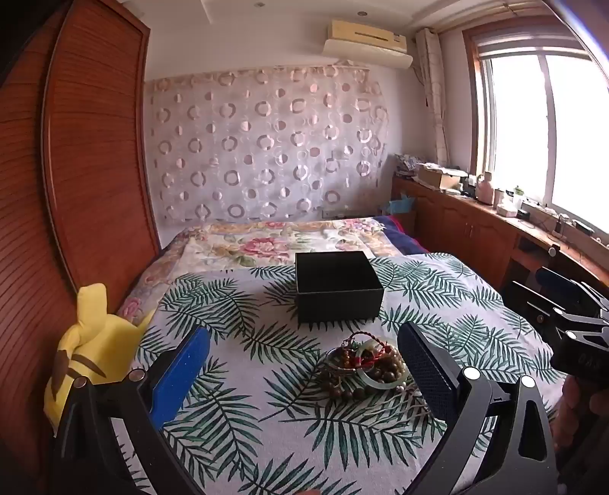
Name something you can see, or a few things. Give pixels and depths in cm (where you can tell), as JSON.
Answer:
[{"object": "cluttered wooden counter", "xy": [492, 215], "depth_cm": 108.3}, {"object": "floral blanket", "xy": [267, 244], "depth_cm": 130.2}, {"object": "yellow plush toy", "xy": [91, 343]}, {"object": "wooden wardrobe", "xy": [76, 171]}]

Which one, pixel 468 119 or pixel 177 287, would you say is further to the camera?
pixel 468 119

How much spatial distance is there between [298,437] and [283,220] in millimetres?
2152

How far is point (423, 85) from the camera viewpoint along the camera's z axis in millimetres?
1751

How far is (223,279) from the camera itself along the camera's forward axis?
17.95 inches

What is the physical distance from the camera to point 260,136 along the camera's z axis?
6.104 ft

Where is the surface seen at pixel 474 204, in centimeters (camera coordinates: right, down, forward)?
(117.3, -37.6, 126.8)

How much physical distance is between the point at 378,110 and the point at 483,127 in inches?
40.43

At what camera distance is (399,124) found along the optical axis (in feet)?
6.435

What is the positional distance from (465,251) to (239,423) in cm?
167.6

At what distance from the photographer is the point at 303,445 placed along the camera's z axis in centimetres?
18.0

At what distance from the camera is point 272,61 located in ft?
5.062

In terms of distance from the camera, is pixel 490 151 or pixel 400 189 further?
pixel 400 189

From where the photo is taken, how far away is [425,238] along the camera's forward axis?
5.909 feet

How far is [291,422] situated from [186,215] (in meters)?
2.245

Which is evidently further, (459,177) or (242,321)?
(459,177)

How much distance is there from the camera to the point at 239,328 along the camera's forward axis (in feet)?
1.100

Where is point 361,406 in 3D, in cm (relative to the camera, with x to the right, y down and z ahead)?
(6.4, 16.4, 21.9)
